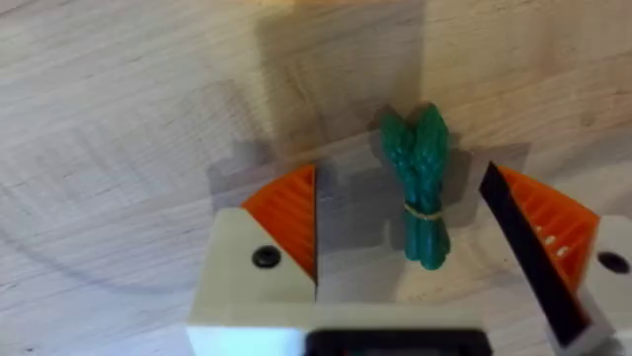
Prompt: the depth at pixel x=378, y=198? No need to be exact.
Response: 21 cm.

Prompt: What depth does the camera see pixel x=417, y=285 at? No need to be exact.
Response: 23 cm.

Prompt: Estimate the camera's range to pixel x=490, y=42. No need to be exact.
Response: 18 cm.

